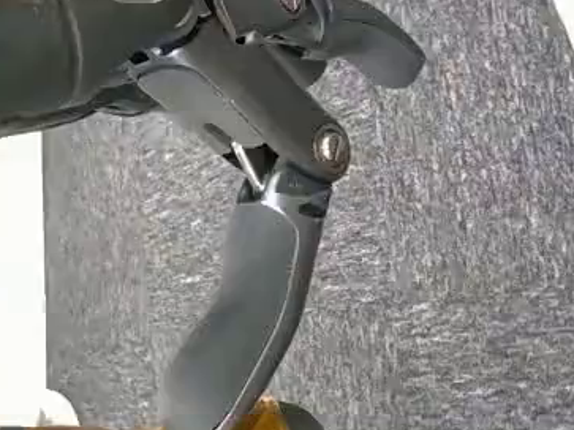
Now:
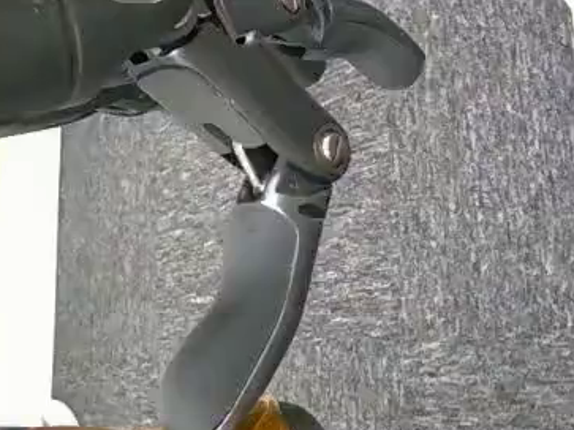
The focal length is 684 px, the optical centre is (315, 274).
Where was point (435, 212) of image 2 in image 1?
[419, 174]
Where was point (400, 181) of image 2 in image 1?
[383, 145]
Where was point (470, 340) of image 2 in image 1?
[459, 298]
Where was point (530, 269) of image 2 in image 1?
[515, 223]
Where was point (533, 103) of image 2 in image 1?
[511, 58]
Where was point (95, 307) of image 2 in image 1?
[85, 295]
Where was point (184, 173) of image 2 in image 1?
[167, 153]
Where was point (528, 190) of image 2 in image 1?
[510, 145]
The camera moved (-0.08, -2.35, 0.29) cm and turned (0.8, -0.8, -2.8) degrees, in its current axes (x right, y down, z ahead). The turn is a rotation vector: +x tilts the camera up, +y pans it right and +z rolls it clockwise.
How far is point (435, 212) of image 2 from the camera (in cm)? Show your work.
Same point in image 1: (419, 174)
Lens distortion: small
Without the rotation = (419, 174) rotated by (-0.8, 0.8, 2.8) degrees = (433, 189)
Disparity in y = 189 − 212 = -23 px
Pixels from centre = 189 − 274 = -85 px
Depth = (focal length × move down − pixels from centre × move ahead) / disparity = (684 × (-2.35) − (-85) × 0.29) / (-23) = (-1607.4 − (-24.65)) / (-23) = -1582.75 / (-23) = 68.8 cm
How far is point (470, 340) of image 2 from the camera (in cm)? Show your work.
Same point in image 1: (459, 298)
Lens distortion: small
Without the rotation = (459, 298) rotated by (-0.8, 0.8, 2.8) degrees = (468, 315)
Disparity in y = 315 − 340 = -25 px
Pixels from centre = 315 − 274 = 41 px
Depth = (focal length × move down − pixels from centre × move ahead) / disparity = (684 × (-2.35) − 41 × 0.29) / (-25) = (-1607.4 − 11.89) / (-25) = -1619.29 / (-25) = 64.8 cm
